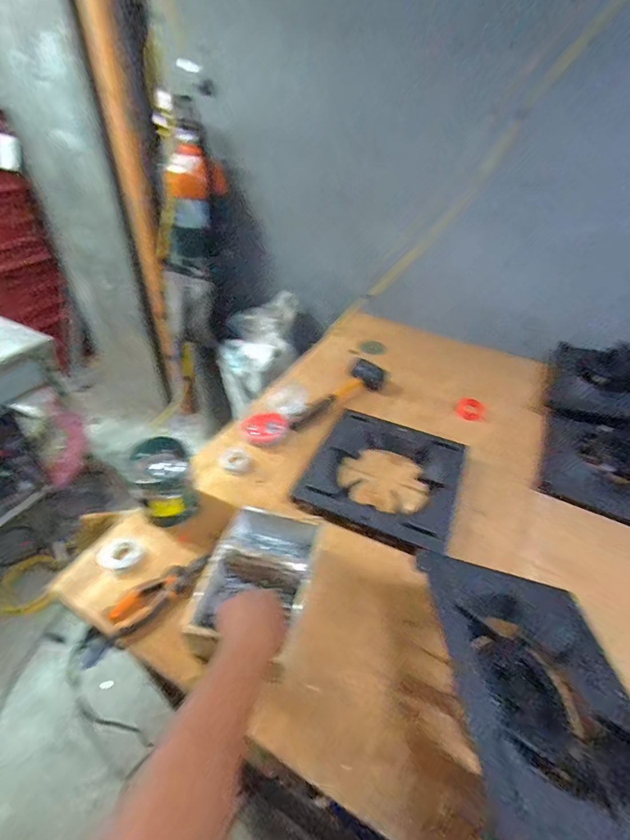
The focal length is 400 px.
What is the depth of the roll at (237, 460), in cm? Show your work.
Opposite edges: (218, 461), (252, 461)
Physical size parallel to the image plane ≈ 7.4 cm
Size in the image = 252 - 218 = 34 px
Depth = focal length · physical size / size in the image = 400 · 7.4 / 34 = 87.1 cm
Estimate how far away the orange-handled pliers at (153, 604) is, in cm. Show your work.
Opposite edges: (114, 624), (210, 555)
Physical size parallel to the image plane ≈ 18.7 cm
Size in the image = √((210 - 114)² + (624 - 555)²) = 118 px
Depth = focal length · physical size / size in the image = 400 · 18.7 / 118 = 63.4 cm
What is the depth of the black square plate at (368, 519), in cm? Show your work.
Opposite edges: (304, 467), (454, 515)
Physical size parallel to the image plane ≈ 33.8 cm
Size in the image = √((454 - 304)² + (515 - 467)²) = 157 px
Depth = focal length · physical size / size in the image = 400 · 33.8 / 157 = 86.1 cm
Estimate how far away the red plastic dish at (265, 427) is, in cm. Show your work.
Opposite edges: (240, 428), (289, 428)
Physical size parallel to the image plane ≈ 11.6 cm
Size in the image = 289 - 240 = 49 px
Depth = focal length · physical size / size in the image = 400 · 11.6 / 49 = 94.7 cm
